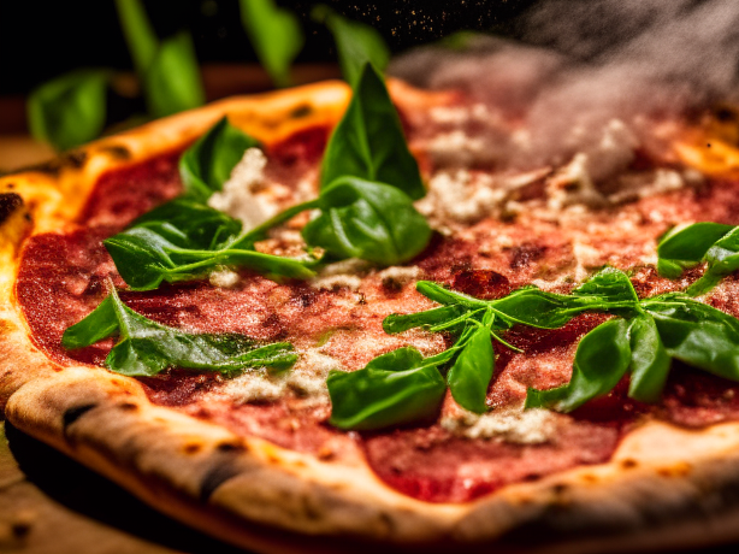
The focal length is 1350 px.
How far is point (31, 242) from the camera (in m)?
0.48
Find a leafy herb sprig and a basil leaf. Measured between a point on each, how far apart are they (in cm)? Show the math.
Leafy herb sprig: pixel (598, 351), depth: about 37.2 cm
Basil leaf: pixel (167, 343), depth: about 39.7 cm
Difference in the image plane: about 12.5 cm
Depth difference = 39.7 - 37.2 = 2.5 cm
Distance = sqrt(difference in the image plane^2 + depth difference^2) = sqrt(12.5^2 + 2.5^2) = 12.7 cm
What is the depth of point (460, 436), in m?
0.37
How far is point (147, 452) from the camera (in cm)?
35.5
